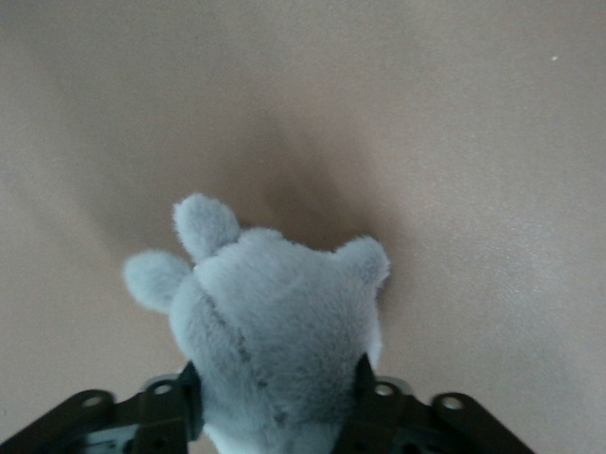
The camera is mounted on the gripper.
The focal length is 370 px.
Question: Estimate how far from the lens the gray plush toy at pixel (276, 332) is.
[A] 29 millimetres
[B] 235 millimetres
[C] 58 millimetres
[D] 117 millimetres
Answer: [D]

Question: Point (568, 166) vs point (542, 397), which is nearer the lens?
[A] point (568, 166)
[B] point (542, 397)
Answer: [A]

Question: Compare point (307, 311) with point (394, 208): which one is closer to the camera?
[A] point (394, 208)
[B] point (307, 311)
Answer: [B]

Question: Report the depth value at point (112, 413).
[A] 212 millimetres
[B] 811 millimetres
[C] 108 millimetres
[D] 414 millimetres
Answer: [C]

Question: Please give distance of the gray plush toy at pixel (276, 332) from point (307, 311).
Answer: 12 millimetres.

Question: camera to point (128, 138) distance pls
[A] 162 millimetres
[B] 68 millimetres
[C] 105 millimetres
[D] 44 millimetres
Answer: [A]

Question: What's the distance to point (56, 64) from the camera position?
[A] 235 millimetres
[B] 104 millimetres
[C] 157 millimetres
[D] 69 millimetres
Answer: [C]

